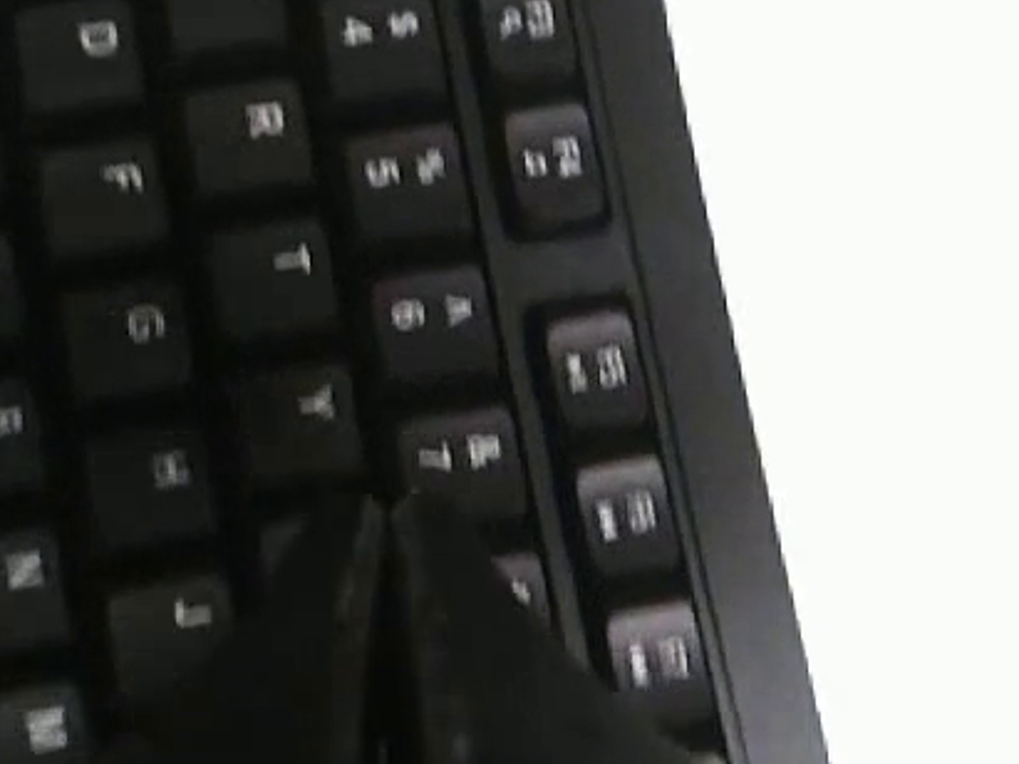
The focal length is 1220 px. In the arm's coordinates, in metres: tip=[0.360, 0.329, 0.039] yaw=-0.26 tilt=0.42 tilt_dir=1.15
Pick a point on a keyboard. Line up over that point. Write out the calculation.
Keyboard: pixel (177, 155)
Where the gripper would land: (360, 596)
Offset right in the picture ≈ -0.024 m
Offset up in the picture ≈ 0.055 m
Picture right, in the arm's axes = (cos(yaw), sin(yaw)) = (cos(-0.26), sin(-0.26)) = (0.966, -0.257)
Picture up, in the arm's axes = (-sin(yaw), cos(yaw)) = (0.257, 0.966)
Move = offset right · picture right + offset up · picture up = -0.024 · (0.966, -0.257) + 0.055 · (0.257, 0.966) = (-0.009, 0.059) m
Goal = tip + move = (0.360, 0.329) + (-0.009, 0.059) = (0.351, 0.388) m
Length of the move = √((-0.009)² + 0.059²) = 0.060 m
Lined up before the move (within 0.02 m)? 0.060 ≥ 0.02, so no
